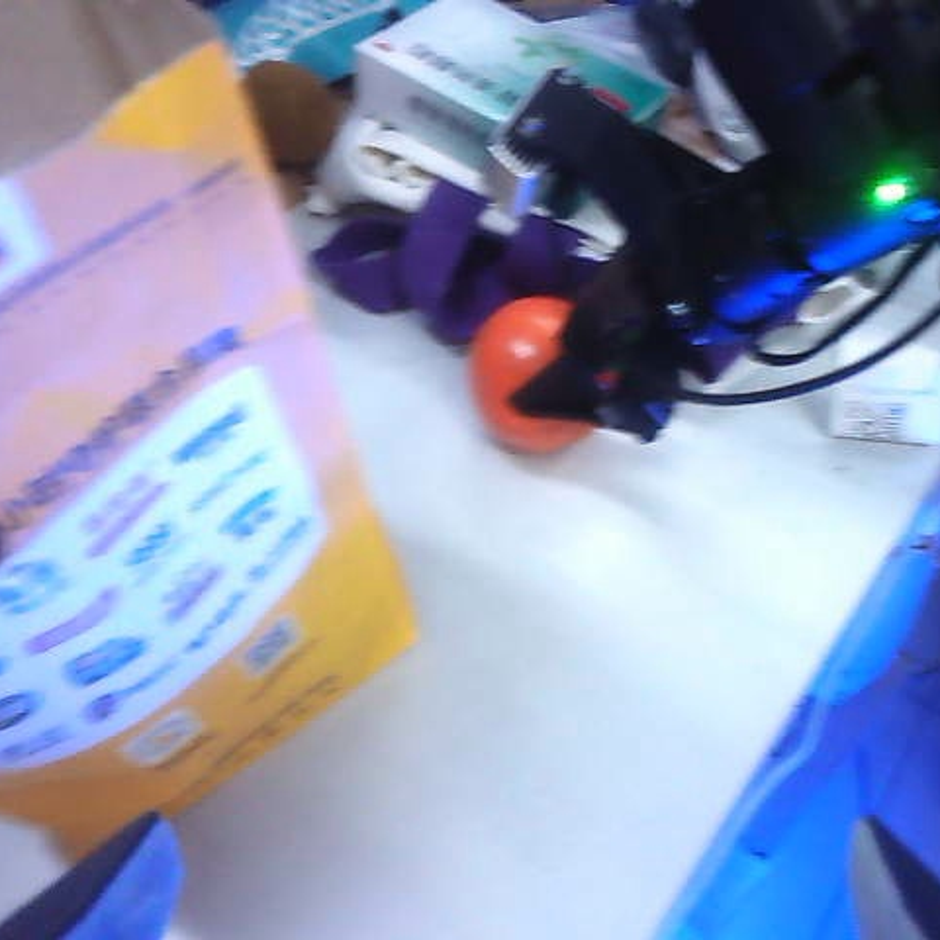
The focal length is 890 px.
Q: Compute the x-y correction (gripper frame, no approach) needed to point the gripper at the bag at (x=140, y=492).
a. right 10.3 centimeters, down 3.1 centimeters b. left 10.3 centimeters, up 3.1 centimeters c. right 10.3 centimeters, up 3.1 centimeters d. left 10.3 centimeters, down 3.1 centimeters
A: d
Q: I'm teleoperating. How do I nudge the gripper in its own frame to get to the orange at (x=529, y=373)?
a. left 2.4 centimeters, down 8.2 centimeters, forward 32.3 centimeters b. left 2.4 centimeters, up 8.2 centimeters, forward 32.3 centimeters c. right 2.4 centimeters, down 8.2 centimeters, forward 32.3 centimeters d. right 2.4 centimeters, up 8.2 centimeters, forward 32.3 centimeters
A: a
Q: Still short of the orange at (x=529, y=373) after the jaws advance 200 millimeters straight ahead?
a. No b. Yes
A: b
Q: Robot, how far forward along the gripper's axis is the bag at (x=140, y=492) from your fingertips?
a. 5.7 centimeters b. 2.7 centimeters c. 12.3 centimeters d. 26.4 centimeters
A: c
